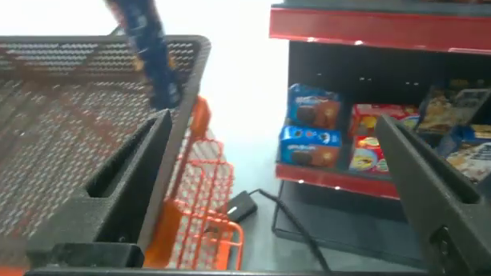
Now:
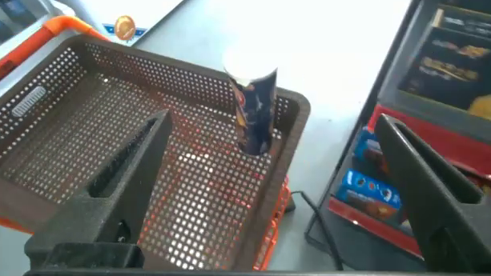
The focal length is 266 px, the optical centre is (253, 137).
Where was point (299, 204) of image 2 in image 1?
[260, 202]
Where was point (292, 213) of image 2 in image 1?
[256, 213]
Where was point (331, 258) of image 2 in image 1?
[304, 245]
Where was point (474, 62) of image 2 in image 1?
out of view
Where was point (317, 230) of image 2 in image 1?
[282, 219]
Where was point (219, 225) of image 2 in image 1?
hidden
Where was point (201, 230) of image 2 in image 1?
hidden
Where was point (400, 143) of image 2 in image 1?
on the gripper
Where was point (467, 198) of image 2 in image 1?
on the gripper
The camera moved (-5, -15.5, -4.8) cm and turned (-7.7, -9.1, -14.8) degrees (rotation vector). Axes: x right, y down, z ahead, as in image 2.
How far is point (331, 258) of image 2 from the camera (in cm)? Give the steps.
Same point in image 1: (304, 245)
Lens distortion: small
With the camera's turn undone = (304, 245) rotated by (7.7, 9.1, 14.8) degrees = (321, 223)
Disparity in y = 223 − 258 = -35 px
Pixels from centre = 223 − 137 = 86 px
Depth = (focal length × move down − pixels from centre × move ahead) / disparity = (266 × (-15.5) − 86 × (-4.8)) / (-35) = (-4123 − (-412.8)) / (-35) = -3710.2 / (-35) = 106.0 cm
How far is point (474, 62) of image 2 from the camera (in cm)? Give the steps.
Same point in image 1: out of view, so can't triangulate
Depth by eye ≈ 29.1 cm
